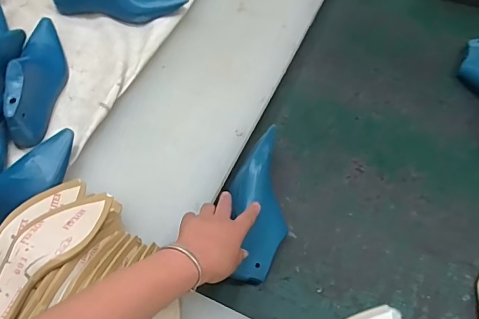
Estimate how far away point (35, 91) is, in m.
0.651
